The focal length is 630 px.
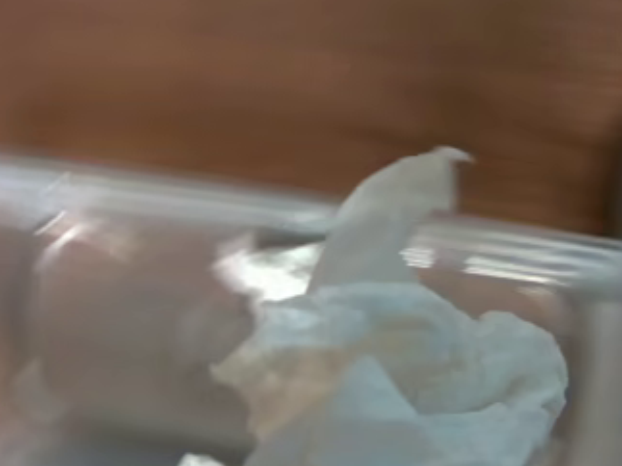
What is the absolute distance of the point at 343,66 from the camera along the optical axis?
35.5cm

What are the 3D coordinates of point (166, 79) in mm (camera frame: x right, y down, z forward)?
(-78, -85, 373)

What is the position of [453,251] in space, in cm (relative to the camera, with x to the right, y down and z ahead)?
(7.7, 1.0, 32.8)

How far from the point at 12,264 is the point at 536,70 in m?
0.307

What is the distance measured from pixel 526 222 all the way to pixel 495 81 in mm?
80

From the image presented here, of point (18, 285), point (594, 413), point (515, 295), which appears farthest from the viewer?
point (18, 285)

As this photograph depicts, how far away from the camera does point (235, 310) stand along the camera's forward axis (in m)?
0.346

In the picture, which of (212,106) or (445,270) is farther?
(212,106)

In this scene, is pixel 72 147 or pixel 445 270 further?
pixel 72 147

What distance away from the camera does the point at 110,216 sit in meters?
0.367

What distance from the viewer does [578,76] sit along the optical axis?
1.082 feet

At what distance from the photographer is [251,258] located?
0.348m

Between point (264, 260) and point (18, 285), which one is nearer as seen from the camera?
point (264, 260)

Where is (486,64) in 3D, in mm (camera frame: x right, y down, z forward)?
(98, -94, 341)

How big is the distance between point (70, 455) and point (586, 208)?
0.305 metres

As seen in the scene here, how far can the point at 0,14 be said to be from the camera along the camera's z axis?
0.398 meters

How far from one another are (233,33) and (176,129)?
6.3cm

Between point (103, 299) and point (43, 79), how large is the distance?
13.1 centimetres

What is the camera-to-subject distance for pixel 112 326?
1.173 ft

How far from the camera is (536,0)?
340 mm

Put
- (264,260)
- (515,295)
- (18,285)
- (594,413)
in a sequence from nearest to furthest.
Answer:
(594,413) < (515,295) < (264,260) < (18,285)

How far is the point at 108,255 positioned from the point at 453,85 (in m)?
0.210

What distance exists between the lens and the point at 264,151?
357 mm
